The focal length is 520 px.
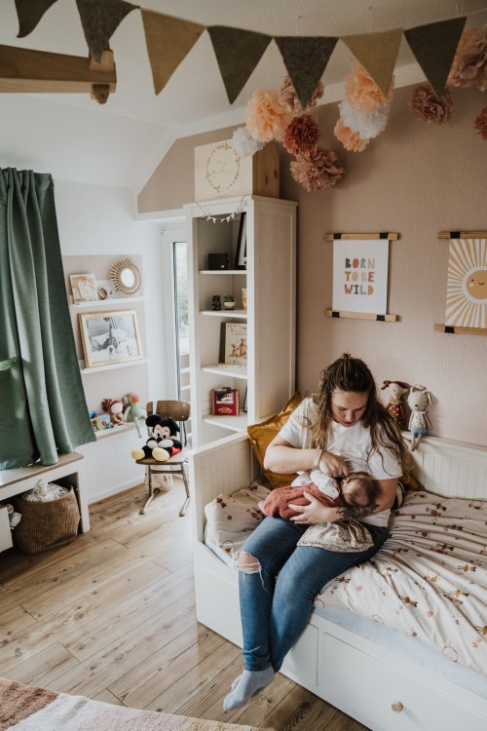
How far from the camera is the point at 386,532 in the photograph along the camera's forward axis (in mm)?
2066

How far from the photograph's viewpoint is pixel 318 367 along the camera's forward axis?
287 centimetres

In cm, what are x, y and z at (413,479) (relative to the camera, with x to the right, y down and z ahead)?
(81, 54, 246)

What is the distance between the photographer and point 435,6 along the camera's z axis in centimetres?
181

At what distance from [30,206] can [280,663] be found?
2675 millimetres

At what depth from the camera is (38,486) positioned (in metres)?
2.97

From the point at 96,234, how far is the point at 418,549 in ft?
8.91

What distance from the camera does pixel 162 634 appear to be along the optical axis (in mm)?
2340

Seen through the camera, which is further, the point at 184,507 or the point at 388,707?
the point at 184,507

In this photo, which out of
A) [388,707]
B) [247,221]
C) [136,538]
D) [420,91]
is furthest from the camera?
[136,538]

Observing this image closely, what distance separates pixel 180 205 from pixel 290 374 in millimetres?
1383

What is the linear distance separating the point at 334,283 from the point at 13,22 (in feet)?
5.71

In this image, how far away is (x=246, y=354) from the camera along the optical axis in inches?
115

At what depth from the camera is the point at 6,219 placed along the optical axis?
2.87 metres

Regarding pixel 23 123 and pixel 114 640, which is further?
pixel 23 123

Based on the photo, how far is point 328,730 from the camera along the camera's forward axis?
185 centimetres

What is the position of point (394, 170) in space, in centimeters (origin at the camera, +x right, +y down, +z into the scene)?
(70, -91, 240)

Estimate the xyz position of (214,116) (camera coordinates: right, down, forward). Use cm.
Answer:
(-17, -146, 303)

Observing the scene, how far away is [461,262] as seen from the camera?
7.32 ft

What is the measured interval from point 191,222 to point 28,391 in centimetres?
136

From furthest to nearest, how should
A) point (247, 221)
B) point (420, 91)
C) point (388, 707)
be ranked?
point (247, 221), point (420, 91), point (388, 707)

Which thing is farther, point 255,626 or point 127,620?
point 127,620

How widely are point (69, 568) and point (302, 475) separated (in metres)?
1.53
